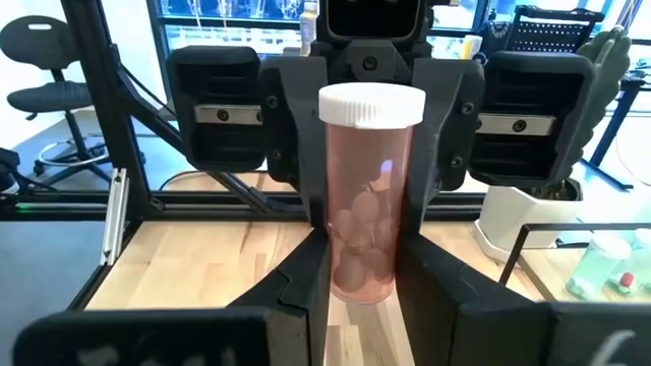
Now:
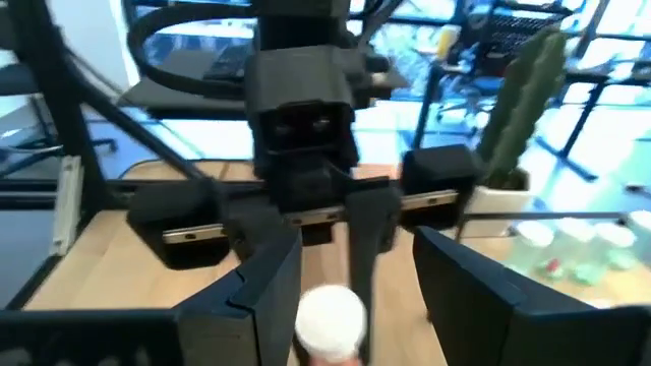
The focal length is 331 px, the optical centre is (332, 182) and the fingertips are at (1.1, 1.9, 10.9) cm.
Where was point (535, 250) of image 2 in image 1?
[612, 263]
